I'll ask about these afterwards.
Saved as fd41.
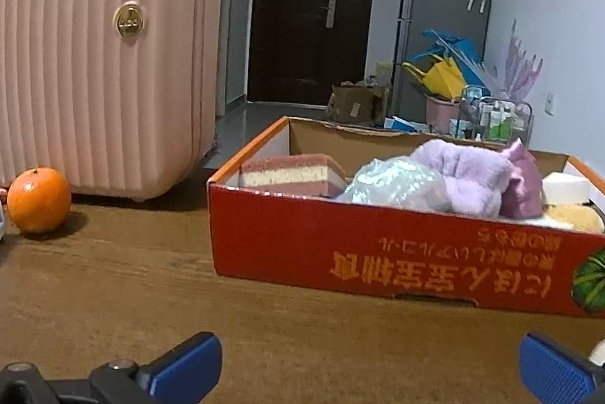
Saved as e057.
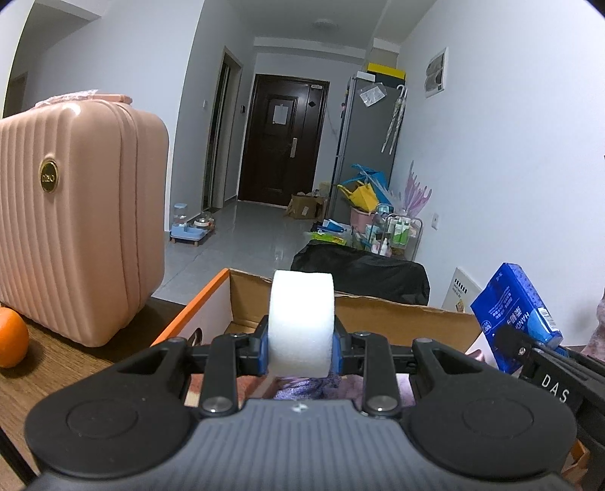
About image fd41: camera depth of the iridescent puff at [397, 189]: 12.0 inches
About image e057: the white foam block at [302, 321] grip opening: 1.2 inches
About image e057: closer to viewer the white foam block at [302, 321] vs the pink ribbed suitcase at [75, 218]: the white foam block
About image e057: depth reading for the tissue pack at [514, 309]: 6.2 inches
